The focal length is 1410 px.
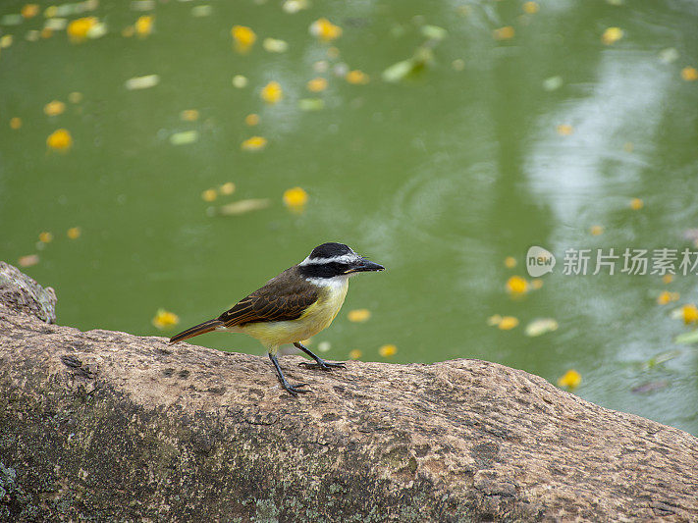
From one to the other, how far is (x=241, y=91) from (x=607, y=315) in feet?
17.0

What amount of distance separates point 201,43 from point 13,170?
333 centimetres

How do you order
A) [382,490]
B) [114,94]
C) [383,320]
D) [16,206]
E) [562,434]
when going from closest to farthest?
[382,490]
[562,434]
[383,320]
[16,206]
[114,94]

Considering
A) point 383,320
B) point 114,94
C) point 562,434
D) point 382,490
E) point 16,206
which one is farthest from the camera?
point 114,94

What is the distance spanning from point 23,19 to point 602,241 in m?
8.06

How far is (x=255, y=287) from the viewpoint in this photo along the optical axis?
964 cm

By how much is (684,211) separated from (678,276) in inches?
36.9

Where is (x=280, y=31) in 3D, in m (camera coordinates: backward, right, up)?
(-14.60, -0.71, 2.37)

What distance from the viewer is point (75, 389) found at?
4634mm

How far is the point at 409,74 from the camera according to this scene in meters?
13.3

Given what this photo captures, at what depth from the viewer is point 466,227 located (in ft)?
34.2

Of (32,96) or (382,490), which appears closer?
(382,490)

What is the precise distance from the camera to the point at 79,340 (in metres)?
5.12

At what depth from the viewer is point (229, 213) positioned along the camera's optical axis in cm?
1079

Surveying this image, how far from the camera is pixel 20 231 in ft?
34.9

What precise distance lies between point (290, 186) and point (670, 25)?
16.4 ft

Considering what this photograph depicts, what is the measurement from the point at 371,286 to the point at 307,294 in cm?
498

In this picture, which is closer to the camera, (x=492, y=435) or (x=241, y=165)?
(x=492, y=435)

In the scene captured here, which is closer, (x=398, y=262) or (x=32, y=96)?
(x=398, y=262)

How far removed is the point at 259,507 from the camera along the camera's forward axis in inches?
163

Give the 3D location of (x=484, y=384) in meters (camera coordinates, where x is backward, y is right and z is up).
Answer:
(-5.23, 0.50, -0.45)

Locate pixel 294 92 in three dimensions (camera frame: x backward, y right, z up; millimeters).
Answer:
(-13079, -509, 1562)

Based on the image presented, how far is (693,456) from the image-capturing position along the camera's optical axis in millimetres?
4709
